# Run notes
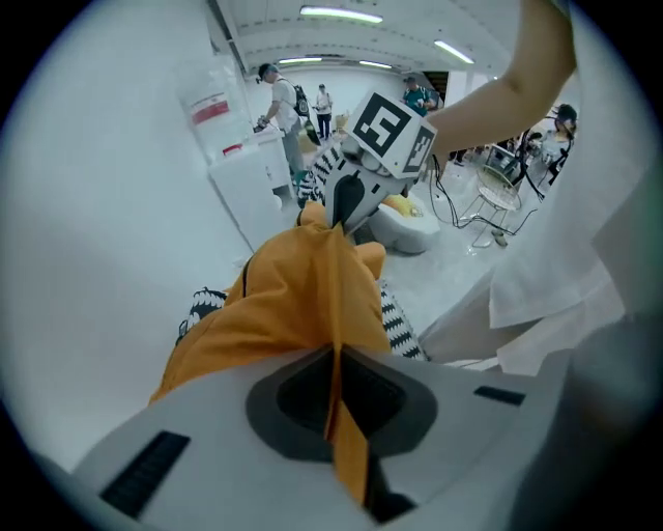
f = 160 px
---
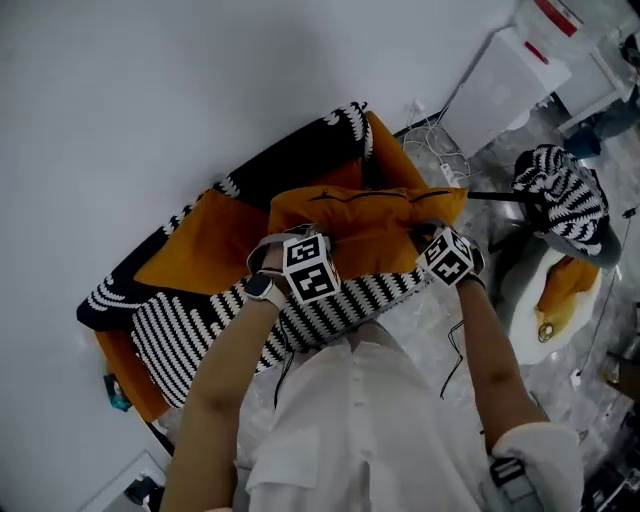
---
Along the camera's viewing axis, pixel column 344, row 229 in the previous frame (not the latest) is 23 centimetres out.
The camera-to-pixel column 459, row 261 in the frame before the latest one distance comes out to 118 centimetres.
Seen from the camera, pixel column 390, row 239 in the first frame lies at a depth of 115 centimetres.
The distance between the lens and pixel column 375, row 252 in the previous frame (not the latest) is 59 centimetres.
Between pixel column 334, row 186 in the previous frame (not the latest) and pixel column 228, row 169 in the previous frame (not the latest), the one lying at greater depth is pixel column 228, row 169 in the previous frame (not the latest).
